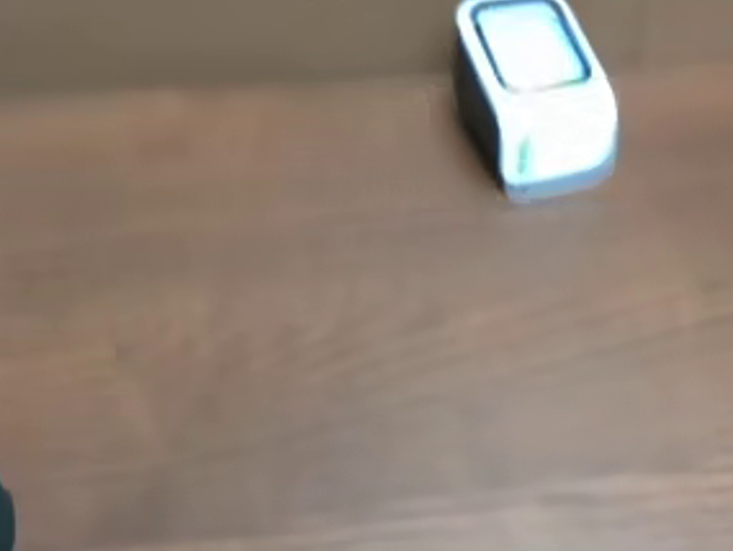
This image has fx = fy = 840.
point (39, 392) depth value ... 47.2 cm
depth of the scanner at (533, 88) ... 54.9 cm
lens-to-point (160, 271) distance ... 53.1 cm
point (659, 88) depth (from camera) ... 66.5 cm
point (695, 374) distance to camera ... 46.9 cm
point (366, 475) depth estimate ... 43.4 cm
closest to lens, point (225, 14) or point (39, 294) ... Point (39, 294)
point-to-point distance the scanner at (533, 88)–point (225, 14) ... 24.4 cm
